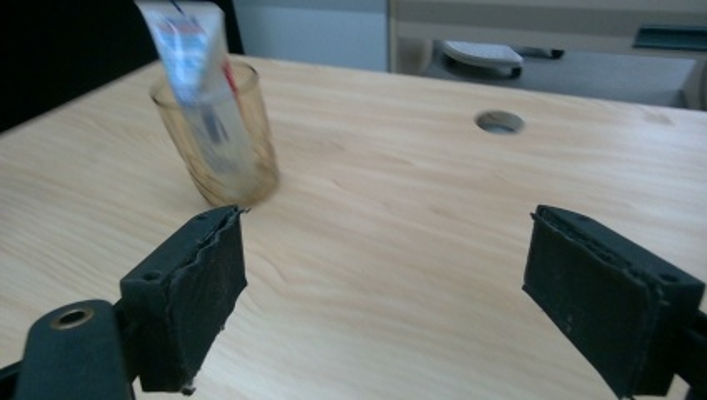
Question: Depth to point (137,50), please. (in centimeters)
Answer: Somewhere near 130.8 cm.

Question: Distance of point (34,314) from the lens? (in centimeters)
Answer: 24.5 cm, roughly.

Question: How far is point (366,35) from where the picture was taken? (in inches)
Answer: I'd say 55.4 in.

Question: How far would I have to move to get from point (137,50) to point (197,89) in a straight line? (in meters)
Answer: roughly 1.342 m

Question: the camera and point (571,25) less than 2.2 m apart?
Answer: Yep.

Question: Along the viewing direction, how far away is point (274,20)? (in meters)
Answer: Roughly 1.494 m from the viewpoint.

